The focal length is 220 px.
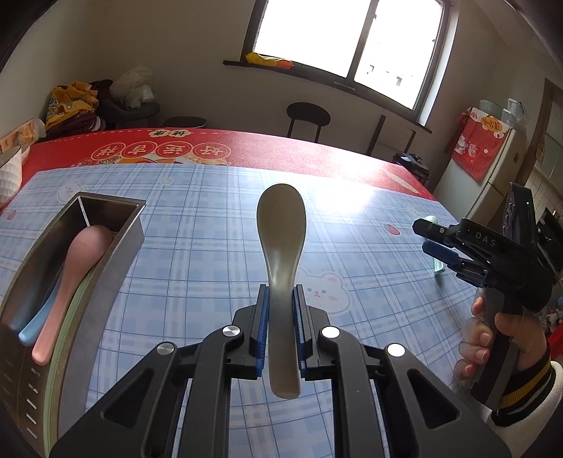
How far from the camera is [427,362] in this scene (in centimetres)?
14.5

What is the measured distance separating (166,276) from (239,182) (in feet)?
0.59

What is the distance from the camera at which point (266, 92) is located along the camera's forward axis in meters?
0.99

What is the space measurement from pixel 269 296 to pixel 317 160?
1.240ft

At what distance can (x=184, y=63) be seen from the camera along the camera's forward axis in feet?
2.54

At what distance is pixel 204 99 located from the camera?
94.3 cm

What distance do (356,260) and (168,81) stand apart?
47.78 inches

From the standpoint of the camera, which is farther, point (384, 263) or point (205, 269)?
point (384, 263)

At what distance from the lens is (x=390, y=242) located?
10.83 inches

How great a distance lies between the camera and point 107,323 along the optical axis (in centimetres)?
11.4

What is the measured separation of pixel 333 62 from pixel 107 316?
5.042 ft

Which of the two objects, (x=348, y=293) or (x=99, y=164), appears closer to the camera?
(x=348, y=293)

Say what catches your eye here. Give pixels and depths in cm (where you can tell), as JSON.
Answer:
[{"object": "black stool", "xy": [308, 116], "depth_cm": 105.8}, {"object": "grey-beige spoon", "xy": [282, 226], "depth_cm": 14.8}, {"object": "light blue spoon", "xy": [39, 317]}, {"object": "pink spoon", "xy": [76, 261]}, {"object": "red mat", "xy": [246, 144], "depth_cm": 41.6}, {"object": "steel rectangular holder", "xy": [106, 208], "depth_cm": 15.8}]

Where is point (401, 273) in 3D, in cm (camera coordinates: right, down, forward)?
(14.9, 4.8, 23.2)

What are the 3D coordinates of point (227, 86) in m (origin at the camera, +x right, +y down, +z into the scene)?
(-0.276, -0.778, 0.929)

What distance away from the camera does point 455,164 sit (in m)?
1.27

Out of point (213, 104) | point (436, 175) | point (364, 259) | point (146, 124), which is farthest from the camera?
point (436, 175)

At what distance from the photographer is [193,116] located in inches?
39.07
